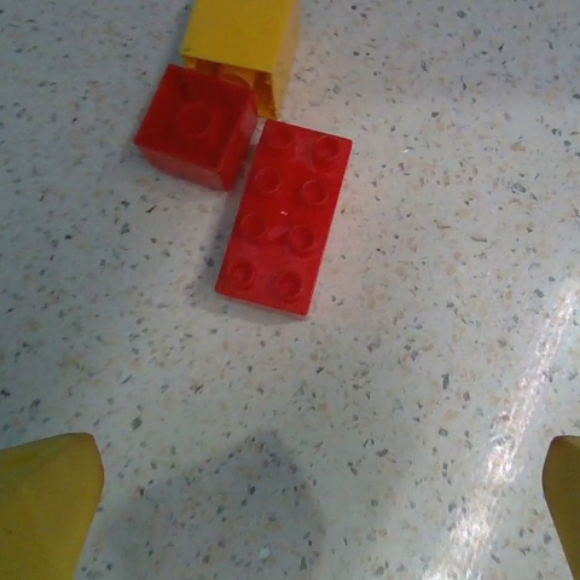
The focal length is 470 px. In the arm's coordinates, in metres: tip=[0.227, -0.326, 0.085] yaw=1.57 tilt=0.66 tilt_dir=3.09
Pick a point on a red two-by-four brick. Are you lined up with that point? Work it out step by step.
Red two-by-four brick: pixel (286, 218)
Where the gripper would land if it went straight down: (313, 426)
Error right in the picture ~ -0.009 m
Error up in the picture ~ 0.069 m
Picture right, in the arm's axes = (cos(yaw), sin(yaw)) = (cos(1.57), sin(1.57)) = (0.001, 1.000)
Picture up, in the arm's axes = (-sin(yaw), cos(yaw)) = (-1.000, 0.001)
Move = error right * picture right + error up * picture up = -0.009 * (0.001, 1.000) + 0.069 * (-1.000, 0.001) = (-0.069, -0.009) m
Goal = tip + move = (0.227, -0.326) + (-0.069, -0.009) = (0.158, -0.335) m
Distance to move = sqrt((-0.069)**2 + (-0.009)**2) = 0.070 m
Lined up (within 0.02 m)? 0.070 >= 0.02, so no
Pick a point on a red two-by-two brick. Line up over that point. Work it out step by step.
Red two-by-two brick: pixel (195, 125)
Where the gripper would land if it went straight down: (313, 426)
Error right in the picture ~ -0.041 m
Error up in the picture ~ 0.101 m
Picture right, in the arm's axes = (cos(yaw), sin(yaw)) = (cos(1.57), sin(1.57)) = (0.001, 1.000)
Picture up, in the arm's axes = (-sin(yaw), cos(yaw)) = (-1.000, 0.001)
Move = error right * picture right + error up * picture up = -0.041 * (0.001, 1.000) + 0.101 * (-1.000, 0.001) = (-0.101, -0.041) m
Goal = tip + move = (0.227, -0.326) + (-0.101, -0.041) = (0.126, -0.367) m
Distance to move = sqrt((-0.101)**2 + (-0.041)**2) = 0.109 m
Lined up before moving (within 0.02 m)? 0.109 >= 0.02, so no
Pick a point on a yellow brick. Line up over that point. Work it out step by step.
Yellow brick: pixel (241, 44)
Where the gripper would land if it went straight down: (313, 426)
Error right in the picture ~ -0.025 m
Error up in the picture ~ 0.125 m
Picture right, in the arm's axes = (cos(yaw), sin(yaw)) = (cos(1.57), sin(1.57)) = (0.001, 1.000)
Picture up, in the arm's axes = (-sin(yaw), cos(yaw)) = (-1.000, 0.001)
Move = error right * picture right + error up * picture up = -0.025 * (0.001, 1.000) + 0.125 * (-1.000, 0.001) = (-0.125, -0.025) m
Goal = tip + move = (0.227, -0.326) + (-0.125, -0.025) = (0.102, -0.351) m
Distance to move = sqrt((-0.125)**2 + (-0.025)**2) = 0.127 m
Lined up before moving (within 0.02 m)? 0.127 >= 0.02, so no
